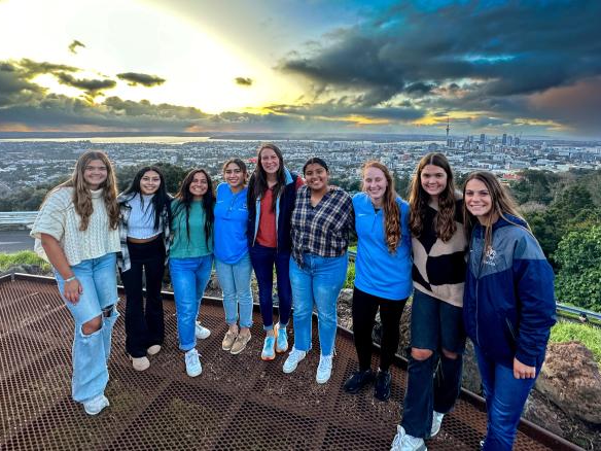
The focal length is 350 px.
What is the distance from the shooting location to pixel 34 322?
158 inches

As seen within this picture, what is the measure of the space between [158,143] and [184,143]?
186 inches

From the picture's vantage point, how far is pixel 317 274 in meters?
2.81

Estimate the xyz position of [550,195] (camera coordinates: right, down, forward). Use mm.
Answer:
(26222, -3183, 34462)

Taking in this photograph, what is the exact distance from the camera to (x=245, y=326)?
3.51 metres

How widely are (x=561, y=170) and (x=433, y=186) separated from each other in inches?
2321

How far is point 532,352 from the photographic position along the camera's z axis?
5.53ft

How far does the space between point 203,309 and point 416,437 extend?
114 inches

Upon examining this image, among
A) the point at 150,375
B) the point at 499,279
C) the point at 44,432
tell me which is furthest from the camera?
the point at 150,375

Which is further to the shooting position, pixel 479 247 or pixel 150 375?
pixel 150 375

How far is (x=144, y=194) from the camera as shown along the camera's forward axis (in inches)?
121

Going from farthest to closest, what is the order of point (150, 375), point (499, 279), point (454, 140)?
point (454, 140) → point (150, 375) → point (499, 279)

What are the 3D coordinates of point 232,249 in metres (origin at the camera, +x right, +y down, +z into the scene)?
(-0.60, 0.22, 3.14)

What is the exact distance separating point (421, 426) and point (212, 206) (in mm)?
2390

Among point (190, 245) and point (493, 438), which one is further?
point (190, 245)

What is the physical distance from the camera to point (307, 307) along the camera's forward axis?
119 inches

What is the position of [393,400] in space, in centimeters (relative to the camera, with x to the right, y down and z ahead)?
(73, 137, 267)

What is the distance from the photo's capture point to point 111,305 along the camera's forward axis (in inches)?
114

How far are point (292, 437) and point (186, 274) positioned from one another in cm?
160

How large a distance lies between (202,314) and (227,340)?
2.71ft

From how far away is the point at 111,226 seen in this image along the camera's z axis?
9.08 feet

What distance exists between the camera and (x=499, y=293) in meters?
1.77

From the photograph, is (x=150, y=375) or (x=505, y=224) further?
(x=150, y=375)
